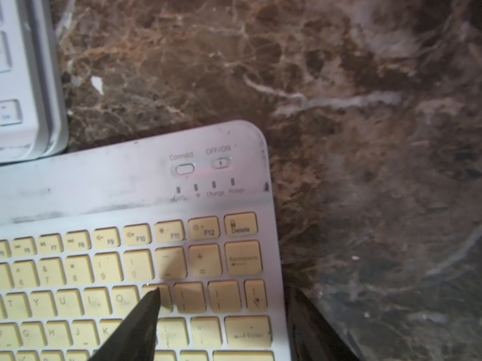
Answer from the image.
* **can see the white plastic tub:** false
